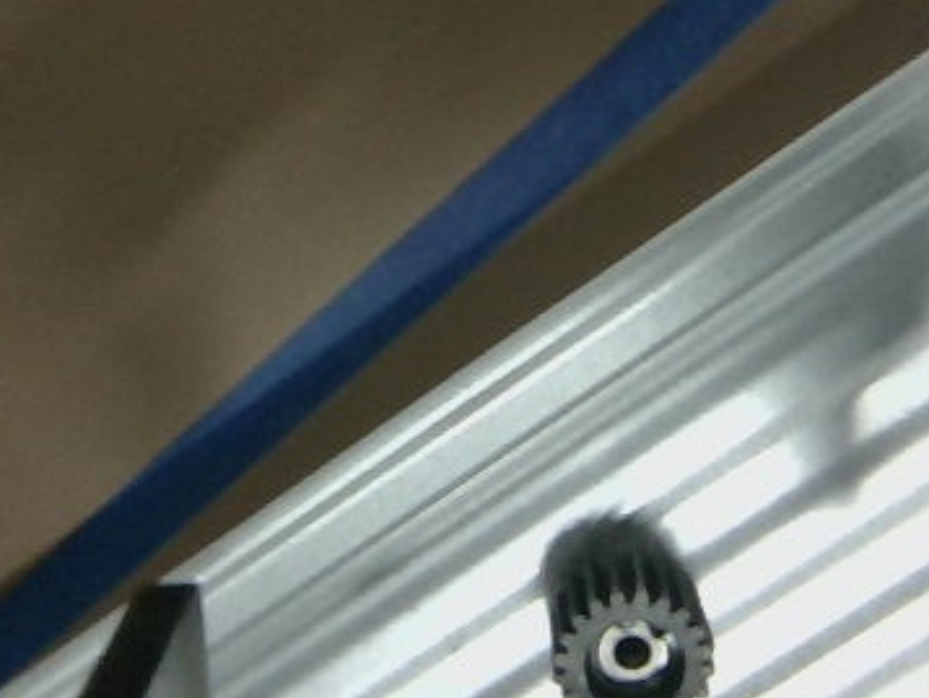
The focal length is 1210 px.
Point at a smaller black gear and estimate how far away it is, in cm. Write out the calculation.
Position in the image: (629, 624)
Edge pixels: (555, 632), (705, 618)
Span in pixels = sqrt((705 - 555)^2 + (632 - 618)^2) = 151 px
Real span: about 2.1 cm
Distance = focal length * real span / span in pixels = 1210 * 2.1 / 151 = 16.8 cm
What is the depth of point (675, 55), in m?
0.160
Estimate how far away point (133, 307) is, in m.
0.168
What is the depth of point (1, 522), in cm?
17.4
